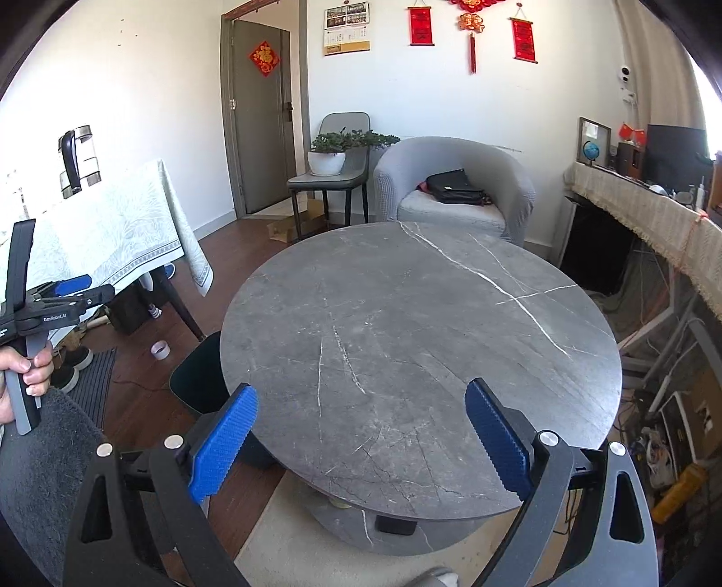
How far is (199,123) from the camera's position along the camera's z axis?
1555 millimetres

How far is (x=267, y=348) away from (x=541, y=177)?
174.6 cm

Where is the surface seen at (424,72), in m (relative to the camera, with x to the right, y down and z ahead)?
(0.377, -1.357, 1.163)

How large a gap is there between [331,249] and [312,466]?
319mm

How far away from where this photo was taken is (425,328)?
0.26 m

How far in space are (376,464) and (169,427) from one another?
33.24 inches

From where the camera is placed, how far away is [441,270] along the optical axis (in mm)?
356

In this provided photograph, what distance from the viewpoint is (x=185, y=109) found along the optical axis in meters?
1.38

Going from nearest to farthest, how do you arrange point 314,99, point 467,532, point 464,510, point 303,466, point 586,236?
point 464,510 → point 303,466 → point 467,532 → point 586,236 → point 314,99

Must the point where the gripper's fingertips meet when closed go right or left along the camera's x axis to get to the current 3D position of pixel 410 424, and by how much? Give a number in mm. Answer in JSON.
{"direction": "right", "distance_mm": 34}

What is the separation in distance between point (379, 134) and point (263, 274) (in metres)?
1.55

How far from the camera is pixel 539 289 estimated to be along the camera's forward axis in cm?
31.6

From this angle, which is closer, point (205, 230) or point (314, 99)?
point (314, 99)

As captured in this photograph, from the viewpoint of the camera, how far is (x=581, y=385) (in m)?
0.19

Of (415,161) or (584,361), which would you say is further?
(415,161)

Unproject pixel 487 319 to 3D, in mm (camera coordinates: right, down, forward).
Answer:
(133, 15, 270)

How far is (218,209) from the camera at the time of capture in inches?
81.72

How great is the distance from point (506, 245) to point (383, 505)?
44.3 cm

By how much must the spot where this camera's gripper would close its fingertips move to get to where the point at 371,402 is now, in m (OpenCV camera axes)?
(0.007, 0.036, 0.067)

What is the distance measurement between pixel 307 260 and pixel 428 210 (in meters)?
0.87

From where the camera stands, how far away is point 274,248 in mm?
1683

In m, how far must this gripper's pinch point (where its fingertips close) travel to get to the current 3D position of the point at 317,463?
0.08

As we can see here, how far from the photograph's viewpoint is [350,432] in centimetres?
17.6

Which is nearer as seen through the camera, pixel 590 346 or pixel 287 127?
pixel 590 346

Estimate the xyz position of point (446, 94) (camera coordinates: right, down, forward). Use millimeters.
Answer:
(502, -1218, 1208)

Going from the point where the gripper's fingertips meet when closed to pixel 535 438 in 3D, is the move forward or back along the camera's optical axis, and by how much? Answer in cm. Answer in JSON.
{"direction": "back", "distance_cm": 6.5}

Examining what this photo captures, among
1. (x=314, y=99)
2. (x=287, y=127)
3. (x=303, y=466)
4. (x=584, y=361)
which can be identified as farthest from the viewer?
(x=287, y=127)
